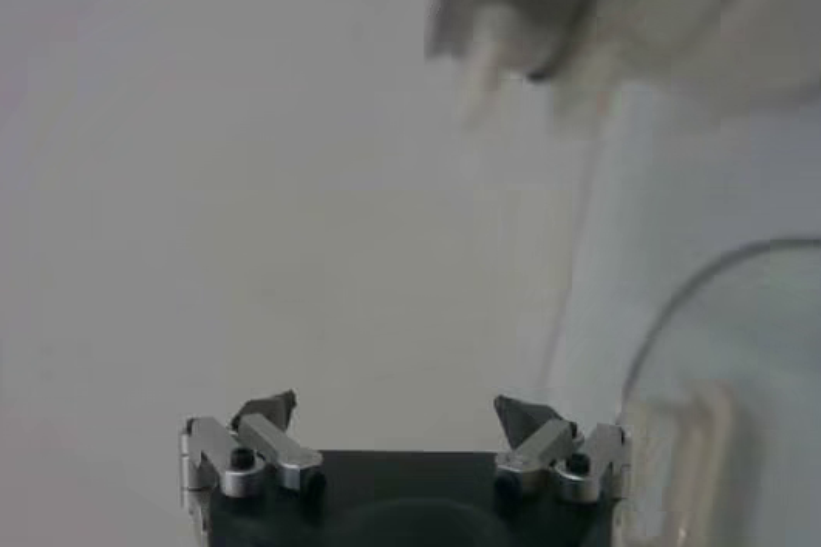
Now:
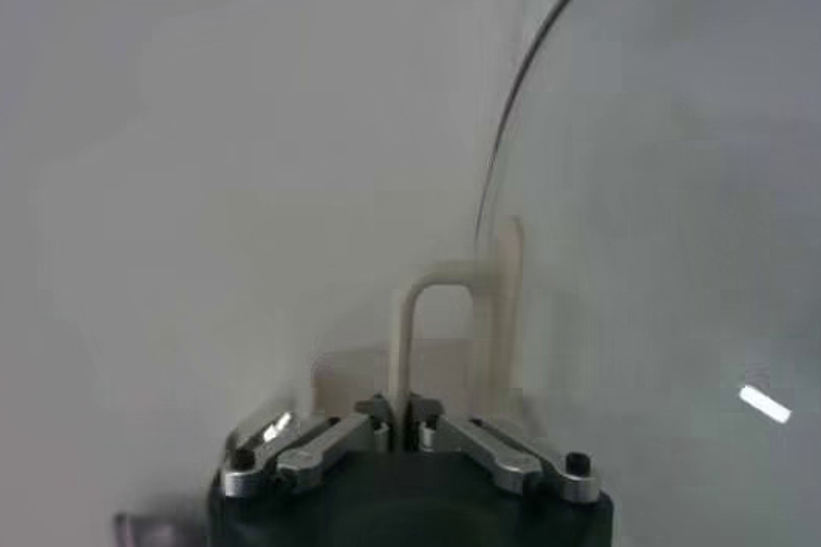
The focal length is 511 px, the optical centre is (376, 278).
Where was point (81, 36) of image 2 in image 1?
[224, 242]
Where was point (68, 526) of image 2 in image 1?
out of view
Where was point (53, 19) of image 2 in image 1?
[208, 228]
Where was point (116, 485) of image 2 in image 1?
out of view
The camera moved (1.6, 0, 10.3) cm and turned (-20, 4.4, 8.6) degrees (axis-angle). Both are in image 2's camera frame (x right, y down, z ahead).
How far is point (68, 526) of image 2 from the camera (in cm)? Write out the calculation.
In image 1: out of view, so can't triangulate
Depth by eye ≈ 62.6 cm
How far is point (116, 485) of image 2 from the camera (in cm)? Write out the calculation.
In image 1: out of view, so can't triangulate
Depth by eye ≈ 61.1 cm
